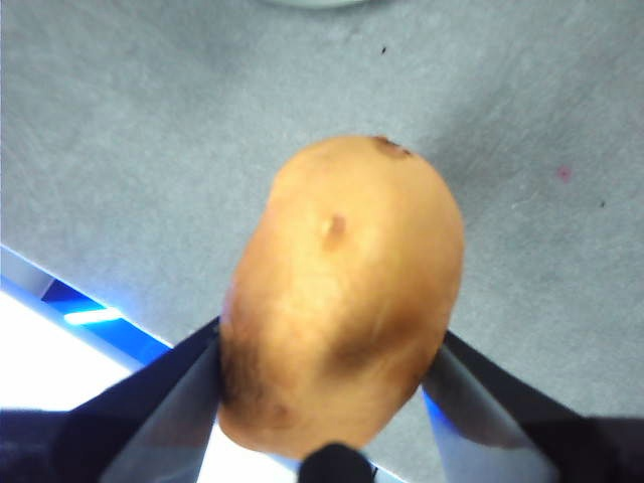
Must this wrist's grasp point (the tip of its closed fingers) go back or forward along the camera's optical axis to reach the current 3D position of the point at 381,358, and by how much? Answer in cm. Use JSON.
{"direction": "back", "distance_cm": 4.3}

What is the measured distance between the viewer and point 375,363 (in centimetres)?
9.0

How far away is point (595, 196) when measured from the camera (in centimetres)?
33.9

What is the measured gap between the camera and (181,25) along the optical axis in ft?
1.035

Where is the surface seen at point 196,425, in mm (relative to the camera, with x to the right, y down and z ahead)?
(-29, 41, 101)

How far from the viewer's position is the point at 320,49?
324mm

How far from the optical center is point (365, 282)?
8.3cm

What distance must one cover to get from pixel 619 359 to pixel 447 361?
306 millimetres

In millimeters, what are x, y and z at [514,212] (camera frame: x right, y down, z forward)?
(136, -20, 334)

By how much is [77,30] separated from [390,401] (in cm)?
33.1

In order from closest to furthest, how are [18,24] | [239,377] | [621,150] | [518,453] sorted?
1. [518,453]
2. [239,377]
3. [18,24]
4. [621,150]

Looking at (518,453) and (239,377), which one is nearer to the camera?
(518,453)

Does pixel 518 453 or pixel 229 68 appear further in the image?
pixel 229 68

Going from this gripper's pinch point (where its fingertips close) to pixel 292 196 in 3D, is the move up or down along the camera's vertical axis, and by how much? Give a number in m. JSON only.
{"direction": "up", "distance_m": 0.035}

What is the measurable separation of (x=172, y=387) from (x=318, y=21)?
30.0 centimetres

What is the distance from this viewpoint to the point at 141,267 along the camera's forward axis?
1.027 ft

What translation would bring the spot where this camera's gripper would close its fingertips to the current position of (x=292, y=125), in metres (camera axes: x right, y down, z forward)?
(-0.027, -0.108, 0.189)

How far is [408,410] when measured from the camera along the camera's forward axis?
32.7 centimetres

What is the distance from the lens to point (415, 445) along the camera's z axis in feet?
1.075

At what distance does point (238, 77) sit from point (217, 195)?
8.4cm

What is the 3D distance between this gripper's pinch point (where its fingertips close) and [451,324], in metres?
0.219

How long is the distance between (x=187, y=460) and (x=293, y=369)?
33 mm

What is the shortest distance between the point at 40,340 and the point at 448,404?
30.4cm

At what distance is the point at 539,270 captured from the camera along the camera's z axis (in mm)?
336

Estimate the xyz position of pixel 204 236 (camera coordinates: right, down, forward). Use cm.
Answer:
(-8.7, -0.2, 31.7)

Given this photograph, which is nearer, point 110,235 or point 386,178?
point 386,178

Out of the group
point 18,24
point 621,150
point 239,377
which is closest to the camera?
point 239,377
